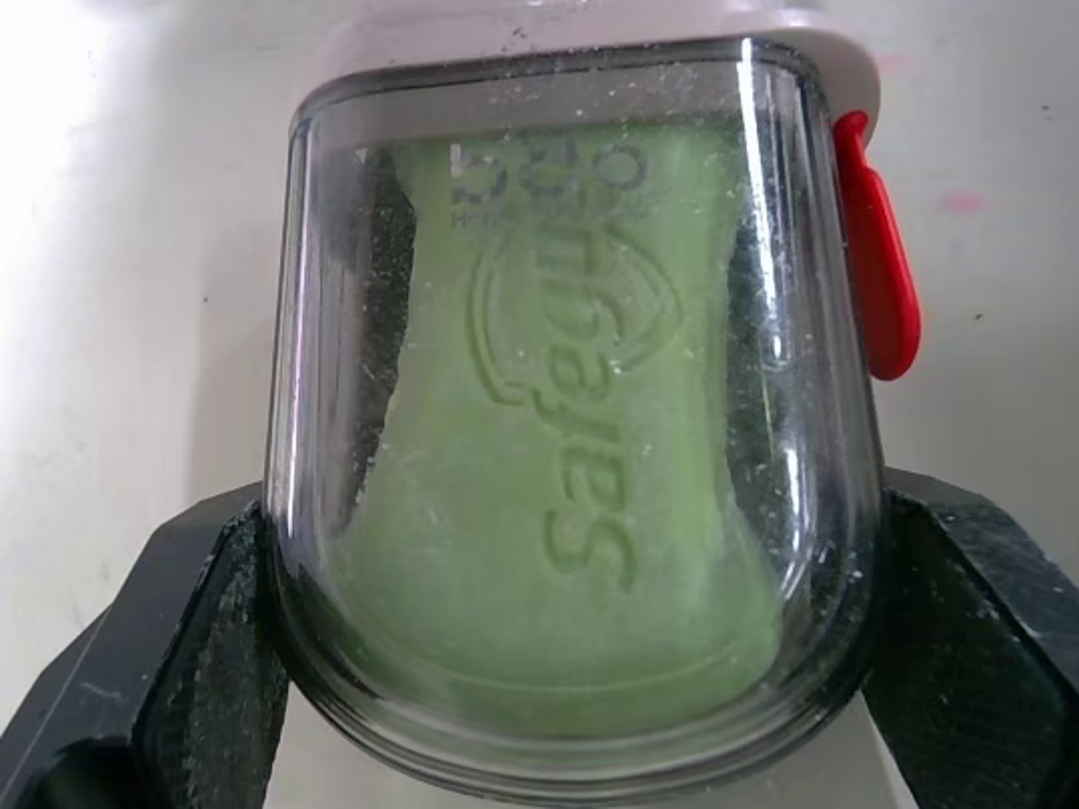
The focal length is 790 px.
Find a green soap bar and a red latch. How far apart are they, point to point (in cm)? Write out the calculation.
Green soap bar: at (561, 473), depth ≈ 7.4 cm
Red latch: at (871, 271), depth ≈ 9.0 cm
Difference in the image plane ≈ 4.3 cm
Depth difference = 9.0 - 7.4 = 1.6 cm
Distance = sqrt(difference in the image plane^2 + depth difference^2) = sqrt(4.3^2 + 1.6^2) = 4.6 cm
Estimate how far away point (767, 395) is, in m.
0.07
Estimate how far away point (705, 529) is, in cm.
7.2
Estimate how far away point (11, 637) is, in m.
0.13
